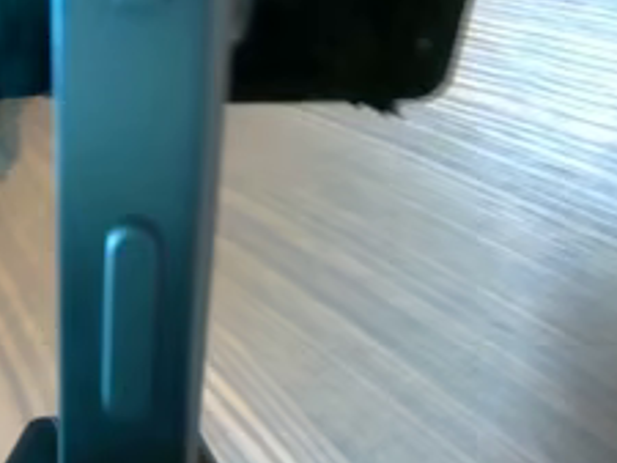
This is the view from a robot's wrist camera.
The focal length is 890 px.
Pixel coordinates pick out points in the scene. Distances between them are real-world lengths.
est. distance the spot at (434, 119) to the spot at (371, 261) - 56 mm
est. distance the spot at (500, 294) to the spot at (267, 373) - 100 mm
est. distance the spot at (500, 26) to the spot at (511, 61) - 16 mm
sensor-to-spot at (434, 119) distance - 335 mm
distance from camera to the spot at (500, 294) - 298 mm
